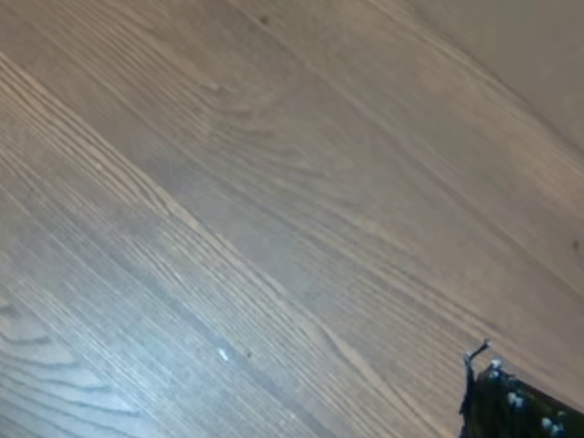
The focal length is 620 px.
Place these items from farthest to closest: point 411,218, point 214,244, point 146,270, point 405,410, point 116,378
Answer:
point 411,218 > point 405,410 > point 214,244 > point 146,270 > point 116,378

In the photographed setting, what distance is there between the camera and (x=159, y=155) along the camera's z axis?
547mm

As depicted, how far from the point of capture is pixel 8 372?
449 millimetres

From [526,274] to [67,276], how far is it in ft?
1.55

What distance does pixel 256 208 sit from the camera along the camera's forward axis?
1.895ft

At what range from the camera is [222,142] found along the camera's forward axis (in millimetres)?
578

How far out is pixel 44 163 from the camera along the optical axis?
497 millimetres

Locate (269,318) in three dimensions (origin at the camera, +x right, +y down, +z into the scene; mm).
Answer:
(-22, 88, 557)

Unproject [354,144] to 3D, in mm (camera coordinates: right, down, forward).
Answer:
(61, -76, 644)

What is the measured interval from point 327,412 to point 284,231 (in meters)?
0.16

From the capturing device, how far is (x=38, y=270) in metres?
0.48

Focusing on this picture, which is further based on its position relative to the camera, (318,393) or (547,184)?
(547,184)

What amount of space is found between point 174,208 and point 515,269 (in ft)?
1.21

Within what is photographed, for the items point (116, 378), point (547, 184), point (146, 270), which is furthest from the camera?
point (547, 184)

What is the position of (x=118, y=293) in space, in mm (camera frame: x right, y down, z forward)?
(-145, 63, 501)

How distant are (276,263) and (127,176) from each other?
157mm

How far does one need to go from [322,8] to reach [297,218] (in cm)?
24.2

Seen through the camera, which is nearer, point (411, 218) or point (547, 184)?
point (411, 218)

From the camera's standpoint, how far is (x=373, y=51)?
0.69 m

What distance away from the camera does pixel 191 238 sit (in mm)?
541

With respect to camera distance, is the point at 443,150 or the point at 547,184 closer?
the point at 443,150

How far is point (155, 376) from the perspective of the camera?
0.50 m

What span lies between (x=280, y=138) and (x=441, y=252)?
0.654 feet
